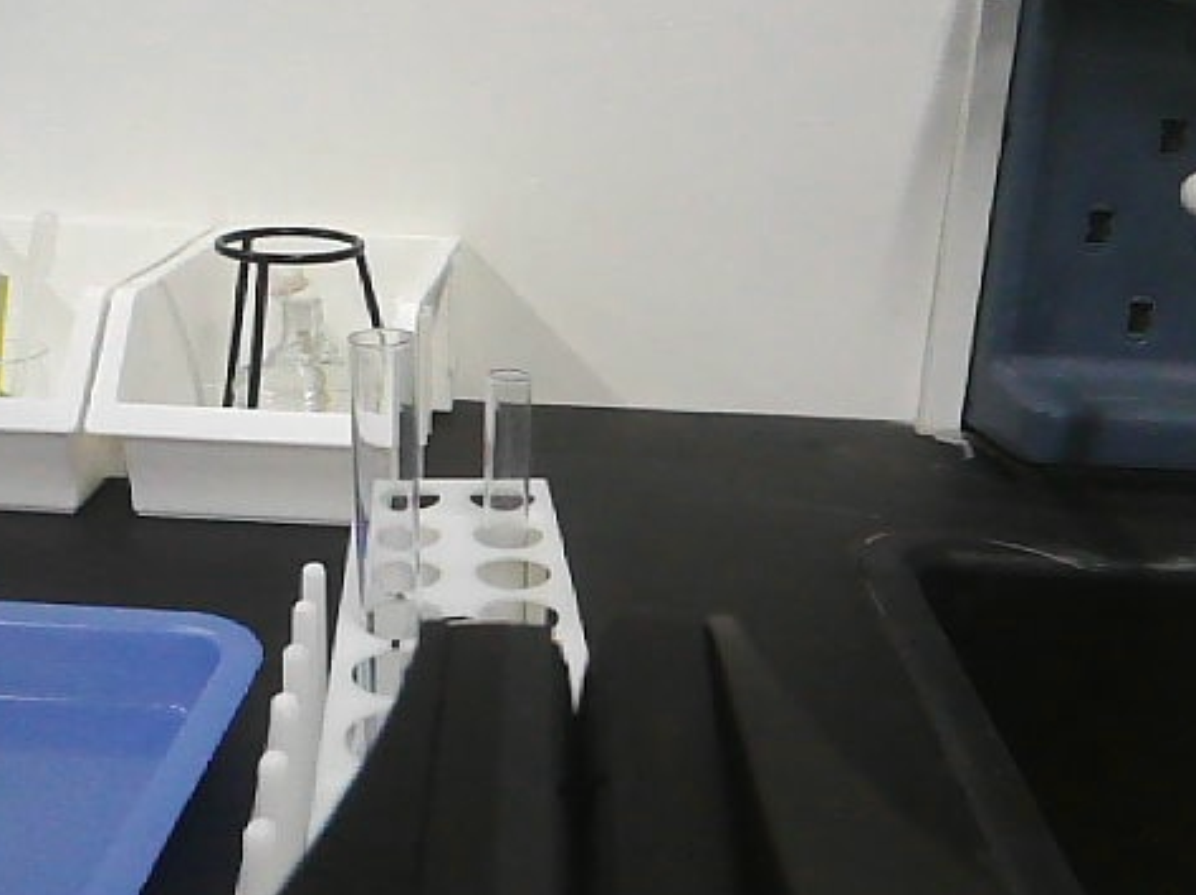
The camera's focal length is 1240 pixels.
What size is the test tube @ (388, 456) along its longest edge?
8.6 cm.
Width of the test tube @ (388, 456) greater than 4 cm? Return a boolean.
False
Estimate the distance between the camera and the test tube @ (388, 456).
33.7 cm.
